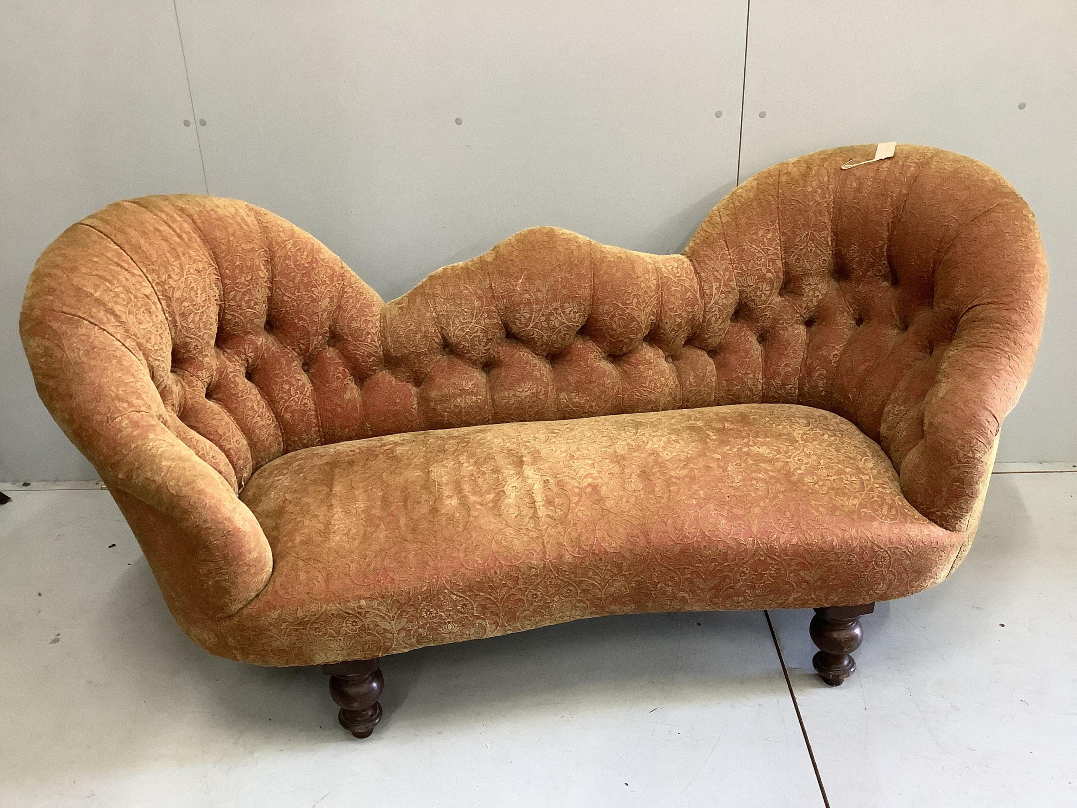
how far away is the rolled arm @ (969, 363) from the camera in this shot The depth is 149.6 centimeters.
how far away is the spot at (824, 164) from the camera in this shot The depth is 177.4 centimeters.
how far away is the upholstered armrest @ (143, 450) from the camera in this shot The depth is 131.3 centimeters.
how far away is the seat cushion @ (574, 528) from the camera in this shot The depth is 146.6 centimeters.
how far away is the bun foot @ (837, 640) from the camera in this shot The depth is 155.0 centimeters.
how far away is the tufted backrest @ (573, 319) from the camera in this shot The depth is 176.0 centimeters.
